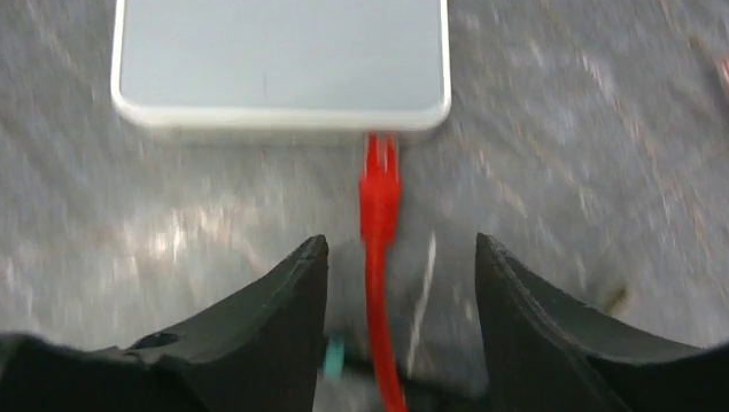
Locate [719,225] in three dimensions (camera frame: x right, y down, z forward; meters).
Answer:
(0.141, 0.008, 0.185)

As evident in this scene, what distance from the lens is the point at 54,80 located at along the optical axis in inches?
6.75

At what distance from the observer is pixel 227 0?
156 millimetres

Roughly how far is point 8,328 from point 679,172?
9.44 inches

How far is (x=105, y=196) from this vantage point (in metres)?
0.168

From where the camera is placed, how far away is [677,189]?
0.185 meters

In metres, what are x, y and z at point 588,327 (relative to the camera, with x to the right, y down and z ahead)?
(0.036, 0.020, 0.077)

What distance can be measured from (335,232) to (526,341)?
9.4 centimetres

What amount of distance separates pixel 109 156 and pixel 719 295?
0.745ft

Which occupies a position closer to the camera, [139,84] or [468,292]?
[139,84]

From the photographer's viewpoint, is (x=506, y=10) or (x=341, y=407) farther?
(x=506, y=10)

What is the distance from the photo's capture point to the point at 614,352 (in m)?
0.063

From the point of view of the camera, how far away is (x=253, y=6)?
6.15 inches

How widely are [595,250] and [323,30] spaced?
4.92 inches

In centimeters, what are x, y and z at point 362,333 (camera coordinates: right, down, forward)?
(0.0, 4.3, 16.9)

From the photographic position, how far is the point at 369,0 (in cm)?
15.9

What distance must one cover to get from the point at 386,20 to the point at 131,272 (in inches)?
4.55

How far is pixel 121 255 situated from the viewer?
0.166 m

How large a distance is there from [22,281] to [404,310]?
0.396 ft

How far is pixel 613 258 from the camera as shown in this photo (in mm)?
179

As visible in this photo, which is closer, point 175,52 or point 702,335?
point 175,52
